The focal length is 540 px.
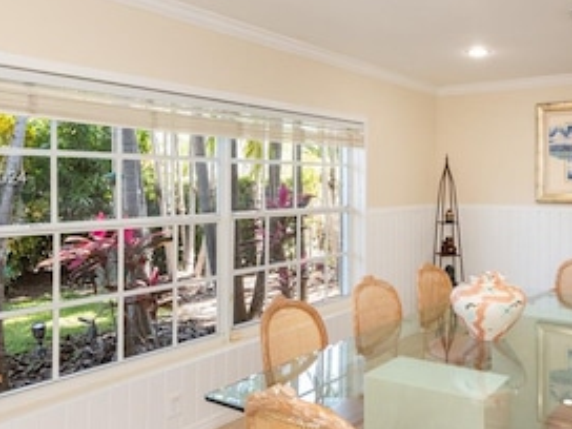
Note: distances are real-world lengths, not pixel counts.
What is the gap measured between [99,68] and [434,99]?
10.9 ft

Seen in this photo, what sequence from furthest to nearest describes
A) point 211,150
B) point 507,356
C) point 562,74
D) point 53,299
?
point 562,74
point 211,150
point 53,299
point 507,356

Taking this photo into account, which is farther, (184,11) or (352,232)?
(352,232)

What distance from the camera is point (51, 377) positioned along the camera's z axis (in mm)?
3103

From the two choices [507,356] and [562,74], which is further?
[562,74]

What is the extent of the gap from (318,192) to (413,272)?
140 cm

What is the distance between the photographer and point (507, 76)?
14.8 ft

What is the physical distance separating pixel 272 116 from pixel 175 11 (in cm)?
88

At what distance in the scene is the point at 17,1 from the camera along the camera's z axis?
8.97 feet

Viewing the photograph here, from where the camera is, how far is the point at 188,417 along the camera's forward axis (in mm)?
3438

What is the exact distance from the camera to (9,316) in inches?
116

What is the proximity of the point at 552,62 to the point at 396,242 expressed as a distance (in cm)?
207

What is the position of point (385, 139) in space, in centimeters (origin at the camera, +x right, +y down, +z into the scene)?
(90, -66, 471)

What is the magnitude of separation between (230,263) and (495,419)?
216 centimetres

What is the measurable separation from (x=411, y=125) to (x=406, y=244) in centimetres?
114

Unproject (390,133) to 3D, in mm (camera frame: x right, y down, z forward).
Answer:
(950, -726, 4751)

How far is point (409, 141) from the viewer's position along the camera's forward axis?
196 inches

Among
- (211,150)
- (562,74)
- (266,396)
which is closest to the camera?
(266,396)

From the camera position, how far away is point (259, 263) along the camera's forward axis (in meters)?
3.89

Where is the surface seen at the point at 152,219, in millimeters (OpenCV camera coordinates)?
(-682, 17, 3340)

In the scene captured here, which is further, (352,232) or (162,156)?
(352,232)

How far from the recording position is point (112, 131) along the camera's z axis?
3.20 m

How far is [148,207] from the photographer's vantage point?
3.36m
